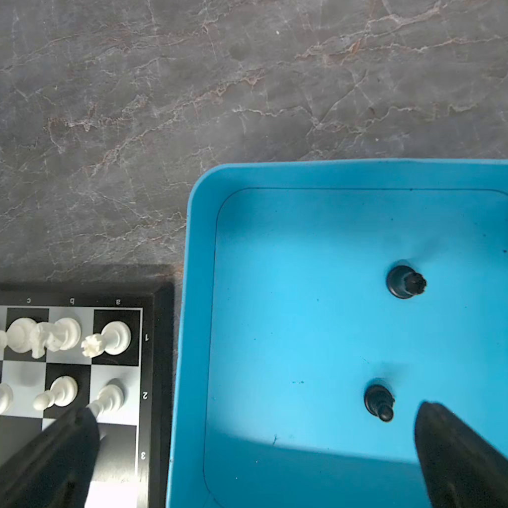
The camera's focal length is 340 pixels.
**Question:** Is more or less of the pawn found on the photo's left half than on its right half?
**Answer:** Less

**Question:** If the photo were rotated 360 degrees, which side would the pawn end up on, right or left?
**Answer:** Right

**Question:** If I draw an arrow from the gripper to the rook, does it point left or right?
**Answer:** Right

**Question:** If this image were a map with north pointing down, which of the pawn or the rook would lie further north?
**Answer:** The pawn

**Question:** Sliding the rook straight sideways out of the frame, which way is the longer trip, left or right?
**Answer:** Left

